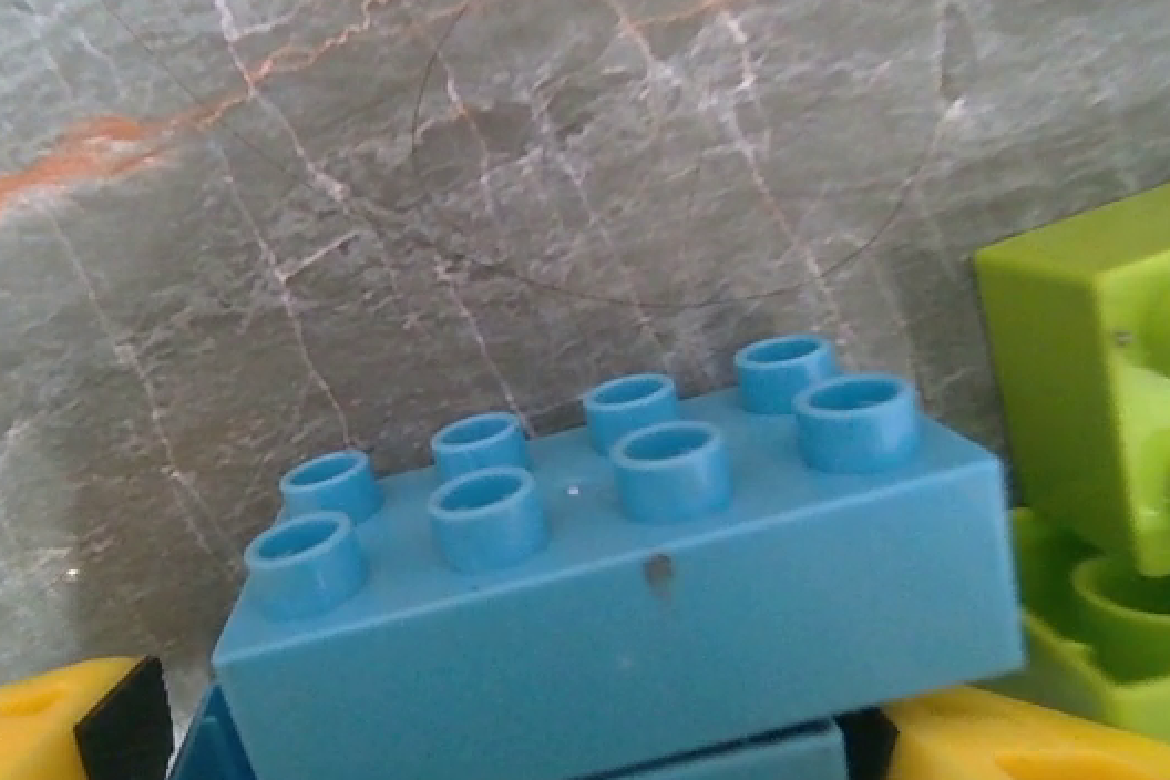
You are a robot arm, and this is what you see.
If this photo were flipped top to bottom, would the lime green lego near (1080, 291) appear to the left or right of the blue lego near (676, 577)?
right
Which side of the blue lego near (676, 577) needs a block so the lime green lego near (1080, 291) can't slide sideways into it, left or right, from the camera's view?
right
